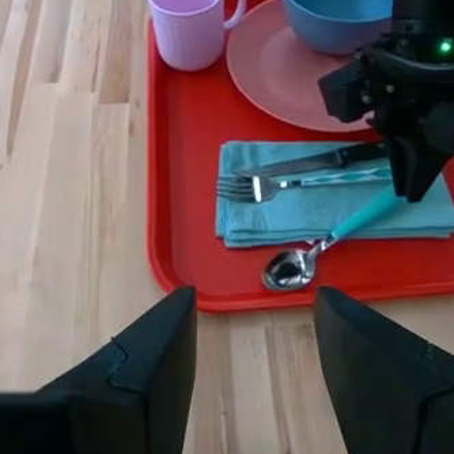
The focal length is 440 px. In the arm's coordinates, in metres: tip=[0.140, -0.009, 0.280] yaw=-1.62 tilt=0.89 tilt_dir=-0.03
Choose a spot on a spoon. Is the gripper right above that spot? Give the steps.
Spoon: at (291, 269)
Spot straight below the gripper: (245, 438)
Offset right in the image ≈ 0.047 m
Offset up in the image ≈ 0.145 m
Image right, in the arm's axes = (cos(yaw), sin(yaw)) = (cos(-1.62), sin(-1.62)) = (-0.049, -0.999)
Image up, in the arm's axes = (-sin(yaw), cos(yaw)) = (0.999, -0.049)
Move = offset right × image right + offset up × image up = 0.047 × (-0.049, -0.999) + 0.145 × (0.999, -0.049) = (0.143, -0.054) m
Target = tip + move = (0.140, -0.009) + (0.143, -0.054) = (0.283, -0.063) m
Distance to move = √(0.143² + (-0.054)²) = 0.153 m
Lined up (within 0.02 m)? 0.153 ≥ 0.02, so no
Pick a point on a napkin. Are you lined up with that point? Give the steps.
Napkin: at (423, 212)
Spot straight below the gripper: (245, 438)
Offset right in the image ≈ 0.184 m
Offset up in the image ≈ 0.204 m
Image right, in the arm's axes = (cos(yaw), sin(yaw)) = (cos(-1.62), sin(-1.62)) = (-0.049, -0.999)
Image up, in the arm's axes = (-sin(yaw), cos(yaw)) = (0.999, -0.049)
Move = offset right × image right + offset up × image up = 0.184 × (-0.049, -0.999) + 0.204 × (0.999, -0.049) = (0.195, -0.194) m
Target = tip + move = (0.140, -0.009) + (0.195, -0.194) = (0.335, -0.203) m
Distance to move = √(0.195² + (-0.194)²) = 0.275 m
Lined up (within 0.02 m)? 0.275 ≥ 0.02, so no
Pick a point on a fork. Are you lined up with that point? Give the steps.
Fork: at (301, 182)
Spot straight below the gripper: (245, 438)
Offset right in the image ≈ 0.064 m
Offset up in the image ≈ 0.243 m
Image right, in the arm's axes = (cos(yaw), sin(yaw)) = (cos(-1.62), sin(-1.62)) = (-0.049, -0.999)
Image up, in the arm's axes = (-sin(yaw), cos(yaw)) = (0.999, -0.049)
Move = offset right × image right + offset up × image up = 0.064 × (-0.049, -0.999) + 0.243 × (0.999, -0.049) = (0.240, -0.076) m
Target = tip + move = (0.140, -0.009) + (0.240, -0.076) = (0.380, -0.085) m
Distance to move = √(0.240² + (-0.076)²) = 0.252 m
Lined up (within 0.02 m)? 0.252 ≥ 0.02, so no
